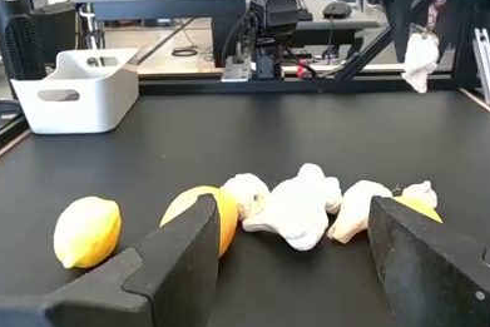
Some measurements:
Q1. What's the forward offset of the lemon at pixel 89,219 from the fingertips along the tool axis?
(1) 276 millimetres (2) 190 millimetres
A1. (2)

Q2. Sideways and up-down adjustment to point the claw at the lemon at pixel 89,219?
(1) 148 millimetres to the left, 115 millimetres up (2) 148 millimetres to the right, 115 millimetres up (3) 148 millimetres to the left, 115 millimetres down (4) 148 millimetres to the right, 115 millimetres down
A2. (3)

